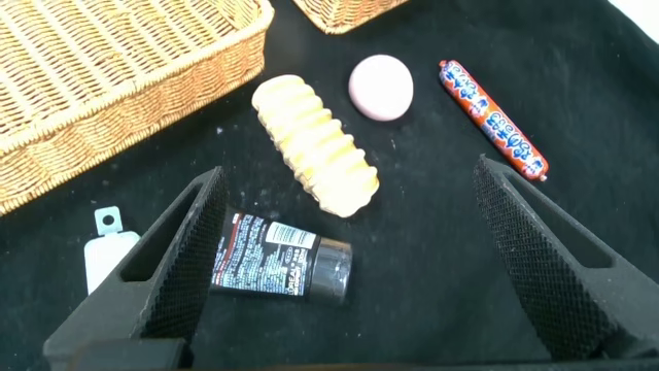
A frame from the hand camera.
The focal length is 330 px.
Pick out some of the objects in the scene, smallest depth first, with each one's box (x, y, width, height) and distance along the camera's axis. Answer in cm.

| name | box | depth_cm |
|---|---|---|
| white plastic tag | [84, 206, 56, 88] | 23.6 |
| wicker basket | [0, 0, 274, 214] | 28.5 |
| cream ridged bread | [252, 75, 127, 142] | 28.6 |
| pink round ball | [349, 55, 64, 67] | 33.3 |
| orange sausage stick | [440, 61, 109, 120] | 37.2 |

